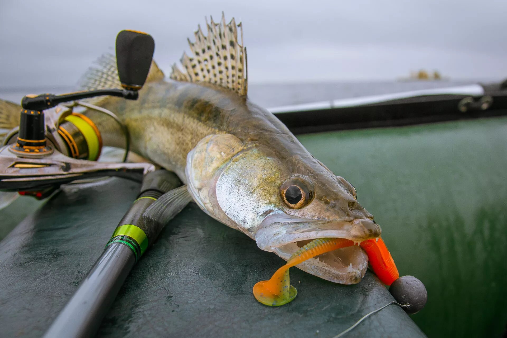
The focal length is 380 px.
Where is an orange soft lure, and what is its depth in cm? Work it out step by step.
Pixel: (317, 248)
Edges: (253, 287), (388, 250)
Apparent span = sqrt((388 - 253)^2 + (287 - 250)^2) = 140 px
Actual span: about 6.3 cm
Distance = focal length * actual span / apparent span = 380 * 6.3 / 140 = 17.1 cm
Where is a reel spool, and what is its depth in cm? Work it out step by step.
Pixel: (80, 137)
Edges: (66, 116), (96, 159)
Apparent span = sqrt((96 - 66)^2 + (159 - 116)^2) = 52 px
Actual span: about 4.2 cm
Distance = focal length * actual span / apparent span = 380 * 4.2 / 52 = 30.7 cm
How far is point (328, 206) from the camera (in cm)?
18.0
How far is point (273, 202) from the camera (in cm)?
19.4
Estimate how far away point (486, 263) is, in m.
0.307
